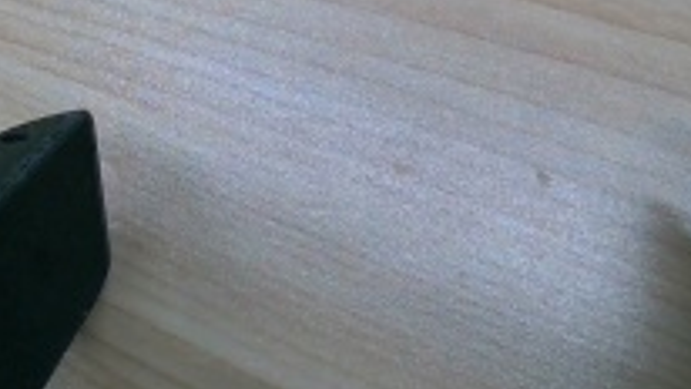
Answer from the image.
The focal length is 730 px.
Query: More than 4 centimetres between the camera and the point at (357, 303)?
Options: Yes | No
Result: Yes
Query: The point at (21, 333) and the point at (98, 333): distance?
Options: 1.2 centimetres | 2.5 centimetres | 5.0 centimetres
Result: 2.5 centimetres
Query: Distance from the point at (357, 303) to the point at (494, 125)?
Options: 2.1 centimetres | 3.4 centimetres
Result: 3.4 centimetres
